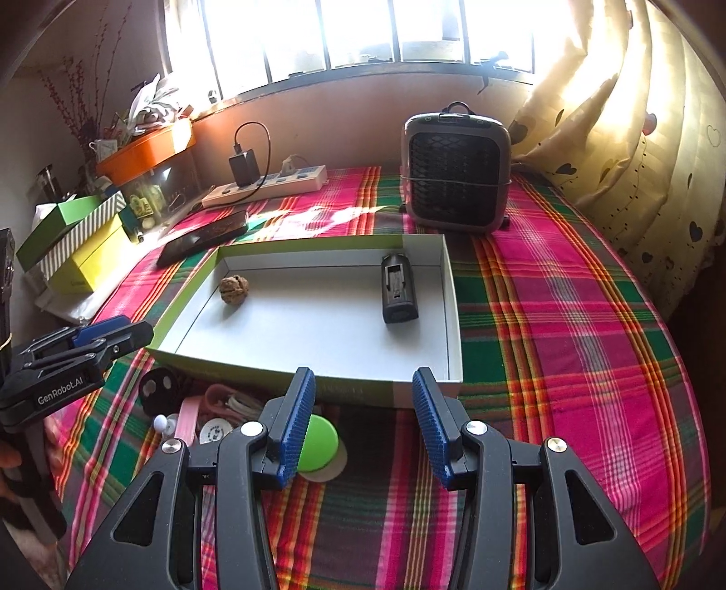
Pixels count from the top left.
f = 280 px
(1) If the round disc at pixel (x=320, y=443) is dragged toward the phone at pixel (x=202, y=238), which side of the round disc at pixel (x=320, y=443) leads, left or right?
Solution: Left.
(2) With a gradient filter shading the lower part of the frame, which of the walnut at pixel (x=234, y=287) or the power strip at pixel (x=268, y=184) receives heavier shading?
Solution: The walnut.
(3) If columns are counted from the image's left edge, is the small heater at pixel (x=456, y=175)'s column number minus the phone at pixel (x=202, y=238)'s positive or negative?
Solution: Positive.
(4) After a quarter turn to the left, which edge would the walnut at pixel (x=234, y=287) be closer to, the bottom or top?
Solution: Bottom.
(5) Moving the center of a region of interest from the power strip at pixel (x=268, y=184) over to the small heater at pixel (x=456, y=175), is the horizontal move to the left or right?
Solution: Right.
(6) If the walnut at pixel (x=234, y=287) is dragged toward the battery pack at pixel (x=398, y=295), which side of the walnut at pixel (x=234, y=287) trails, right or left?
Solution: Left.
